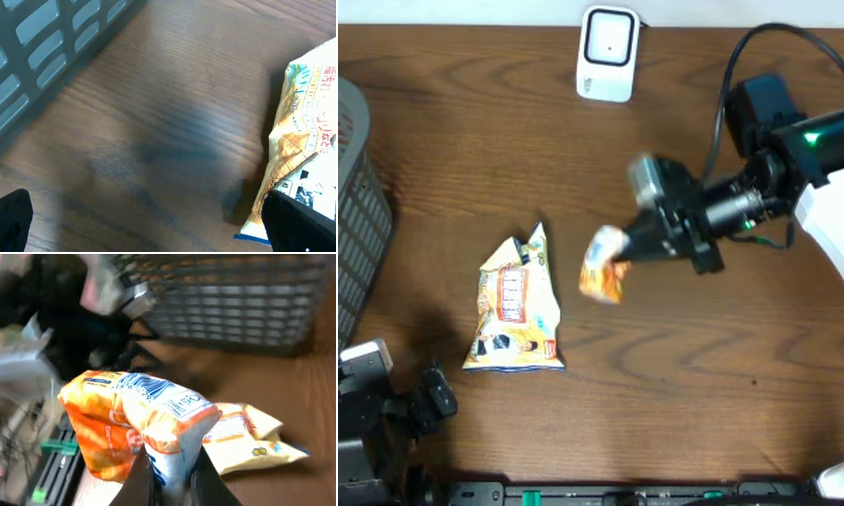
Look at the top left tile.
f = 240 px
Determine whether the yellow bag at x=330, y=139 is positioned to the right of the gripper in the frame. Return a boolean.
true
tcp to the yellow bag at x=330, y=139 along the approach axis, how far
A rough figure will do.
0.06 m
